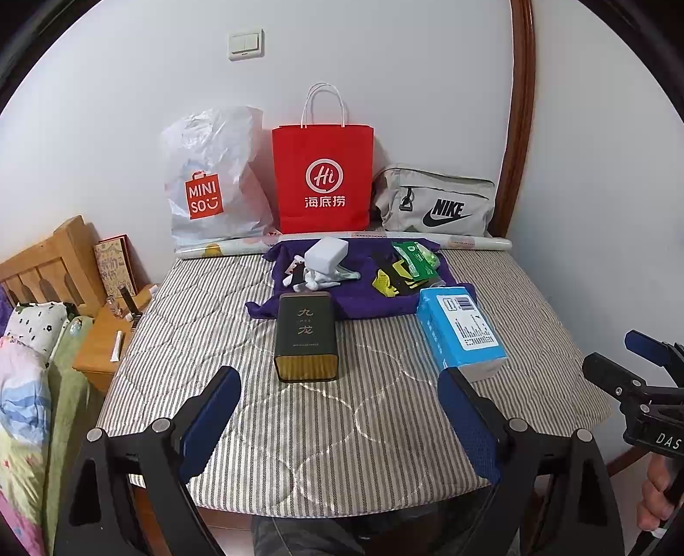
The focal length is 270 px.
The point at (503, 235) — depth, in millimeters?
~820 mm
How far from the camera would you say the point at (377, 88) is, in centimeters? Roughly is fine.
~57 cm
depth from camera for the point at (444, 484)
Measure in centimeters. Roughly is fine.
~23 cm
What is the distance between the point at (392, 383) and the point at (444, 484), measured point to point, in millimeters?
~160 mm
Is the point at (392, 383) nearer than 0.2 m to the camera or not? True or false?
False
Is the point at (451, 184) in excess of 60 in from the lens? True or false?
False
